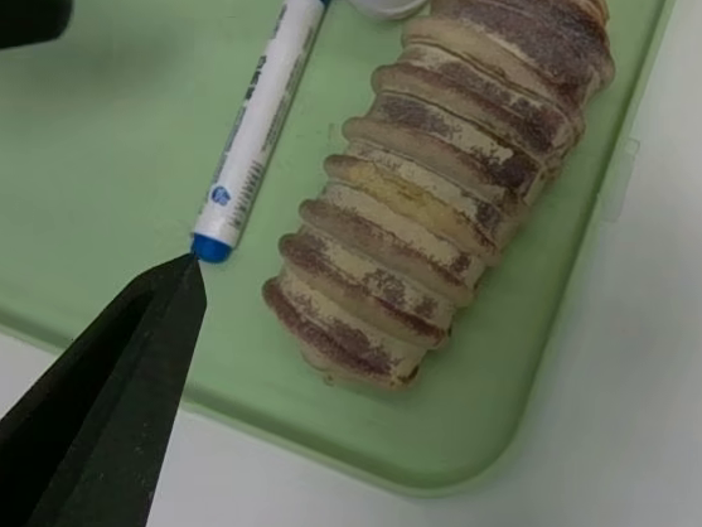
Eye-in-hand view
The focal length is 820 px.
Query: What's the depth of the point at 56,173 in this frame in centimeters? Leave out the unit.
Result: 35.3
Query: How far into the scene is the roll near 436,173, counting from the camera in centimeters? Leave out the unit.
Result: 25.4
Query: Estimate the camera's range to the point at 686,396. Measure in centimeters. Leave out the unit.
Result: 25.1
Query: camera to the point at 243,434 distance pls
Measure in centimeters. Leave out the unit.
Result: 29.7
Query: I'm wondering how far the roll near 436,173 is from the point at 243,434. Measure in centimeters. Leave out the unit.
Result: 11.9
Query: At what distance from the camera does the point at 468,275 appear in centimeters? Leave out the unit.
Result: 25.7
